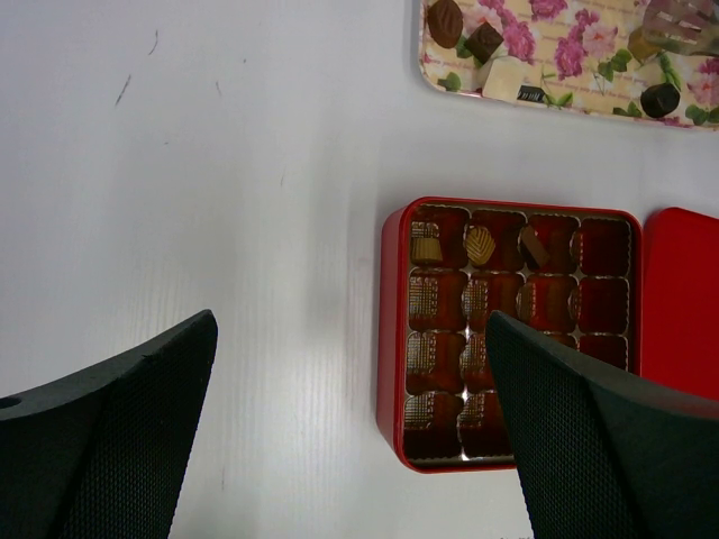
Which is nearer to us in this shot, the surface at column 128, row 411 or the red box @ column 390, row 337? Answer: the surface at column 128, row 411
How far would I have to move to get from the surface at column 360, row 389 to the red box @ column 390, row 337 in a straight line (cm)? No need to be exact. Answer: Around 6 cm.
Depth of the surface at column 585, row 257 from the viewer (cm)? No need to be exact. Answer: About 32 cm from the camera.
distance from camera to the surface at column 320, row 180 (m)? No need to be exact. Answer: Estimated at 0.33 m.
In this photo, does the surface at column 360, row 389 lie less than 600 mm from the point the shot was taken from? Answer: Yep
